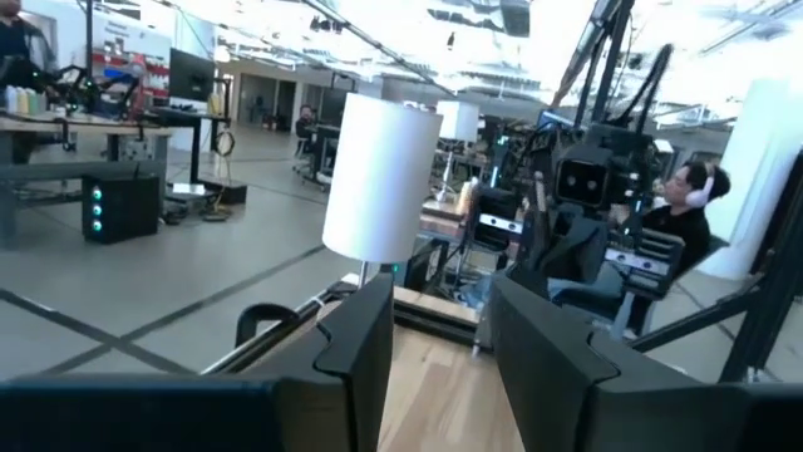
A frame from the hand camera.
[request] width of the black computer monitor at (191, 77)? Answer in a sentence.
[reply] Width-wise, the black computer monitor at (191, 77) comes in at 41.1 cm.
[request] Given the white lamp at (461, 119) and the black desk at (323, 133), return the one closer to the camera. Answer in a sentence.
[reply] Between the white lamp at (461, 119) and the black desk at (323, 133), the lens is nearest to the white lamp.
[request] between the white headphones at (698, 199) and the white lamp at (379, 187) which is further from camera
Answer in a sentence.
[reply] Of the white headphones at (698, 199) and the white lamp at (379, 187), the more remote from the camera is the white headphones.
